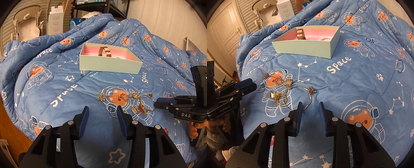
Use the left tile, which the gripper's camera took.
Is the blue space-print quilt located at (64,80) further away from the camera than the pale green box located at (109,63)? No
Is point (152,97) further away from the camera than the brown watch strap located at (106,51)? No
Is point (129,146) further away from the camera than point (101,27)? No
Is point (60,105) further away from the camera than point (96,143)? Yes
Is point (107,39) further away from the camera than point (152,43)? No
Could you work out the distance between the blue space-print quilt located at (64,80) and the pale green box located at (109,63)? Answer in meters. 0.13
